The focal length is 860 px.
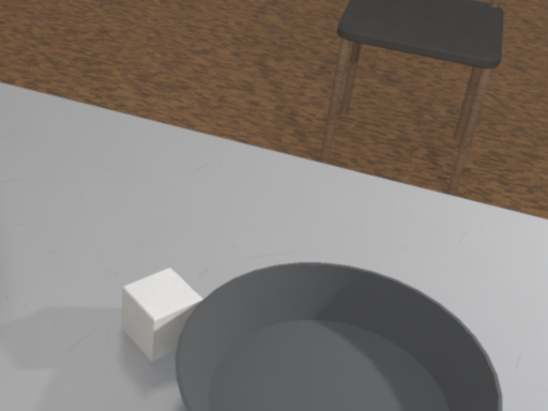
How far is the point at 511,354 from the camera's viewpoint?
731 mm

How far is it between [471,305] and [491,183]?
1900 millimetres

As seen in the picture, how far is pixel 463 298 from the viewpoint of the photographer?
78.5cm

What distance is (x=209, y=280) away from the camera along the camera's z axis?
0.762 m

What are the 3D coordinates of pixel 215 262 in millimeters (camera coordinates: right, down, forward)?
(-53, 52, 784)

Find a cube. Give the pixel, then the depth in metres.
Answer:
(157, 311), 0.656 metres

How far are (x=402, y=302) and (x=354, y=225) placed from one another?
0.155 meters

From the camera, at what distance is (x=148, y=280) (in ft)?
2.243

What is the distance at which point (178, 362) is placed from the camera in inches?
24.28

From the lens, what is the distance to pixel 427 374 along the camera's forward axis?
2.280ft

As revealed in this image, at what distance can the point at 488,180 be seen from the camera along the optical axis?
2.622 meters

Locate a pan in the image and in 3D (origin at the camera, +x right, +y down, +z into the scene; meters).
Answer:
[333, 391], at (0.046, 0.144, 0.668)

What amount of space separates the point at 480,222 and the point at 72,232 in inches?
16.16

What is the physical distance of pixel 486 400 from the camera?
2.087ft

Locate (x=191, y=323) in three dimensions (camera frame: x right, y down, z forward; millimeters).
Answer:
(-63, 90, 653)
